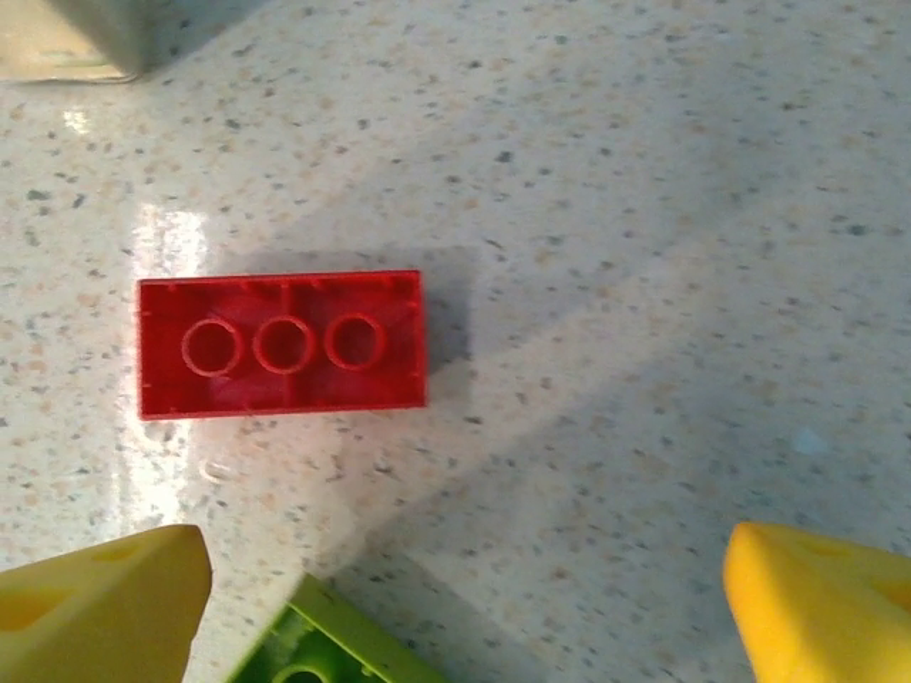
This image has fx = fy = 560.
In photo terms, if a rope tied to the red lego at 238,345 is pulled leftwards, does the red lego at 238,345 move toward the centre or away from the centre?
Answer: away from the centre
Suppose the image is cut in two down the middle and only the right piece is saved. Is the red lego at 238,345 in the saved piece?
Answer: no
If the picture were flipped upside down, would the small lime green plastic brick at 320,641 be above the red lego at 238,345?
Answer: yes
